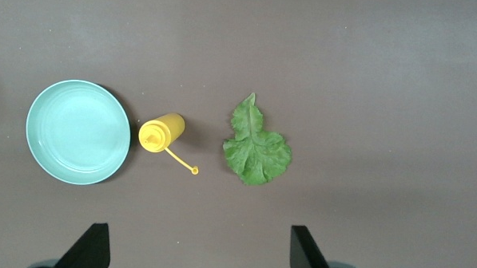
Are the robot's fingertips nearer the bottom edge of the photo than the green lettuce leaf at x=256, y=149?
Yes.
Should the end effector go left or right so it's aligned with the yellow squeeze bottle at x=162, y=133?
Left.
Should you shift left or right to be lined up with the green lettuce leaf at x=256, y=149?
Right.
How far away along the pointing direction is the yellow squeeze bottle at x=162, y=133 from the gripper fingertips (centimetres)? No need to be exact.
~28 centimetres.
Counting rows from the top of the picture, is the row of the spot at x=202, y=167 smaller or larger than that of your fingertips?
Smaller.
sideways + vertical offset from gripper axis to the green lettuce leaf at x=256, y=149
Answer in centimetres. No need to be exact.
8 centimetres to the right, 4 centimetres down.
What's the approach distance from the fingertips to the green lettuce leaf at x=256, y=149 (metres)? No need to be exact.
~0.41 metres.
